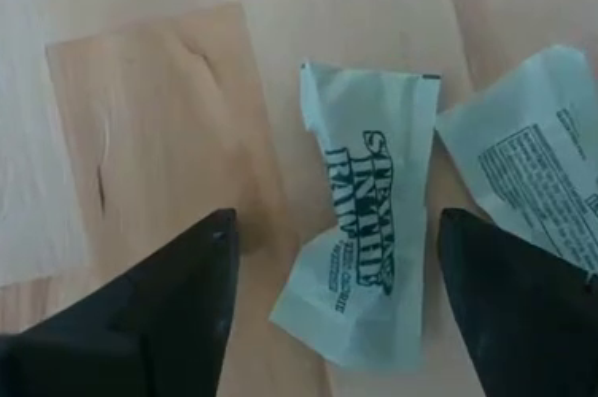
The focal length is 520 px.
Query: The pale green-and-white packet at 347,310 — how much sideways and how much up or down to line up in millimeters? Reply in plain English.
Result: Aiming the tool tip at the pale green-and-white packet at 347,310 without moving forward requires 1 mm to the right and 12 mm down.
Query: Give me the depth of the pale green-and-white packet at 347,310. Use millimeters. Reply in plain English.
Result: The pale green-and-white packet at 347,310 sits 104 mm from the camera.
